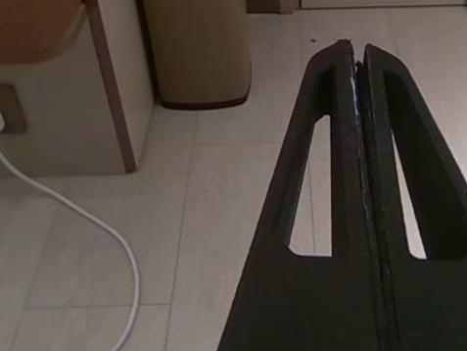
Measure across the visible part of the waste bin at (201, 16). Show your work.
Real span: about 16.6 cm
Edge pixels: (147, 21), (246, 13)
Apparent span = sqrt((246 - 147)^2 + (21 - 13)^2) = 99 px
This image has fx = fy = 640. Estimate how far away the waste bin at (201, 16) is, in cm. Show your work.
Depth = focal length * real span / apparent span = 640 * 16.6 / 99 = 107.3 cm
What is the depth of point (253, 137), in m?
1.11
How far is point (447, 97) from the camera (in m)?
1.19
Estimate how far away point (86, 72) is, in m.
0.91
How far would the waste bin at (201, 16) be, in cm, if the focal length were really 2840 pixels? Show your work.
Depth = focal length * real span / apparent span = 2840 * 16.6 / 99 = 476.2 cm
